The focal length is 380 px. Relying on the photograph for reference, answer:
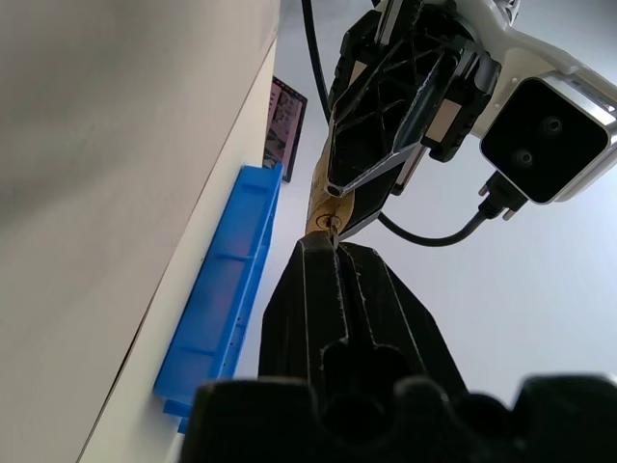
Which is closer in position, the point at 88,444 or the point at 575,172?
the point at 575,172

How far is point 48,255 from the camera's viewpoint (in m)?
0.168

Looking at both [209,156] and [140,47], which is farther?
[209,156]

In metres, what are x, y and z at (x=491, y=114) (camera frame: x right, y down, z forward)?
(0.081, -0.050, 0.163)

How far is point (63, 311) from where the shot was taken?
193 millimetres

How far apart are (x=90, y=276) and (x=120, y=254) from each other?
0.094 ft

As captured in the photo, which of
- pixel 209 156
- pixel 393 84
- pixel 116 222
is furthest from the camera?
pixel 209 156

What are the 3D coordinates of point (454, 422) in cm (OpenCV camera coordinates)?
(2.0, 2.5, 5.0)

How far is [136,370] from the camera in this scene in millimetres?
332

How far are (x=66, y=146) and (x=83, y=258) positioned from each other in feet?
0.216

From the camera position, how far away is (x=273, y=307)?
0.071 meters

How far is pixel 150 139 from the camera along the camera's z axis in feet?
0.767

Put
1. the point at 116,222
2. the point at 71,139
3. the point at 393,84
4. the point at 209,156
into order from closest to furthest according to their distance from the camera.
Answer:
the point at 393,84, the point at 71,139, the point at 116,222, the point at 209,156

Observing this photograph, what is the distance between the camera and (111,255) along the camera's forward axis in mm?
226

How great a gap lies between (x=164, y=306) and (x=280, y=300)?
0.324 metres

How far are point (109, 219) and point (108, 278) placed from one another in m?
0.042

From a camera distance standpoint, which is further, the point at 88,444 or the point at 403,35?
the point at 88,444

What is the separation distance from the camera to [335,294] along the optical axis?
6.7 cm

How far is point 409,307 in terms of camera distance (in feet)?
0.221

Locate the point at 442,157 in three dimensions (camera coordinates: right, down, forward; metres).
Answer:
(0.066, -0.035, 0.180)

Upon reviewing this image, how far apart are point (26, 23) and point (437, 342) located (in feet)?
0.500

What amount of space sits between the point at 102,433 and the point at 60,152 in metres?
0.240

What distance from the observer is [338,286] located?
6.9 cm
